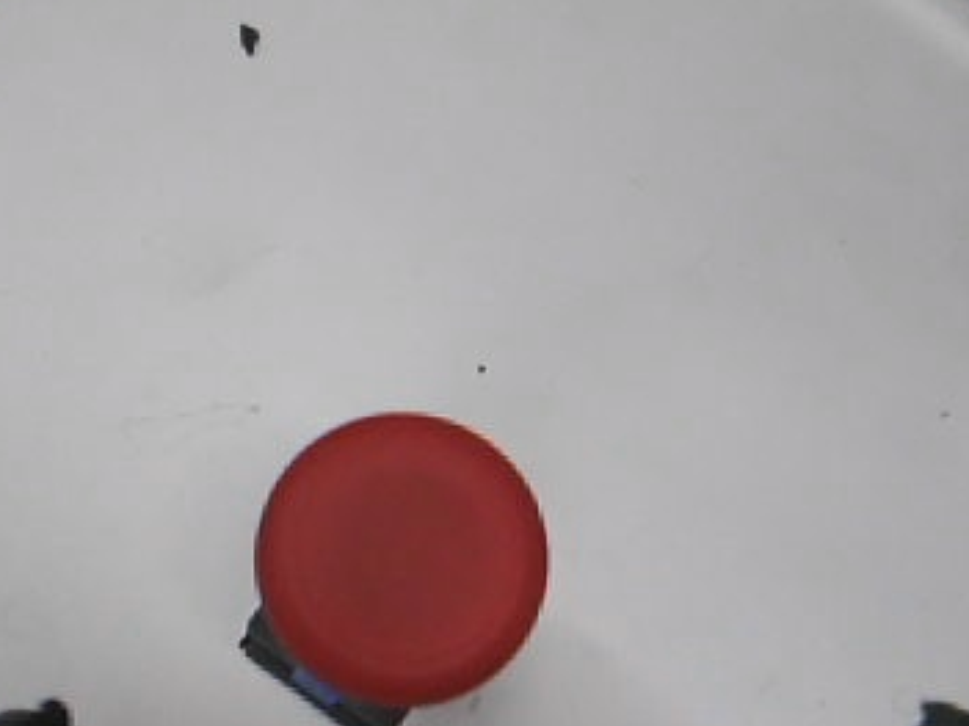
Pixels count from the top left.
Any idea how wide the red cap located at (x=398, y=547) is? [cm] Reply in plain English.
To grasp the red cap located at (x=398, y=547), the gripper must open about 3.7 centimetres.
